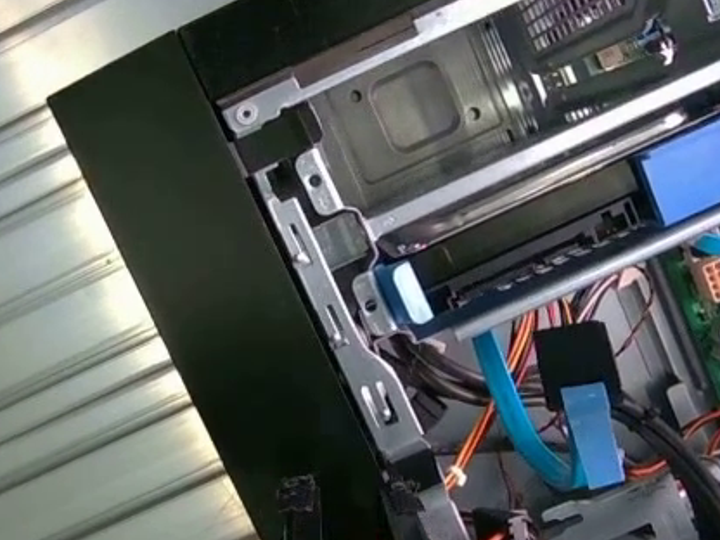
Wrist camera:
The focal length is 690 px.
Operator: For this image, is the camera closer to the disk at pixel 546,246 or not, when compared with the cage at pixel 431,127?
Robot: yes
Operator: what depth is pixel 23,407 at
Robot: Depth: 337 millimeters.
Operator: ok so pixel 321,445 and pixel 694,412, which one is further away from the camera in this shot
Robot: Pixel 694,412, by depth.
Operator: Say the depth of pixel 353,118.
Robot: Roughly 328 millimeters from the viewpoint.
Operator: How far away does pixel 469,0 sit from the point where this was shot?
Robot: The camera is 164 millimeters from pixel 469,0.
Operator: How far from the camera would you say pixel 220,414 is?
Robot: I'd estimate 167 millimeters.
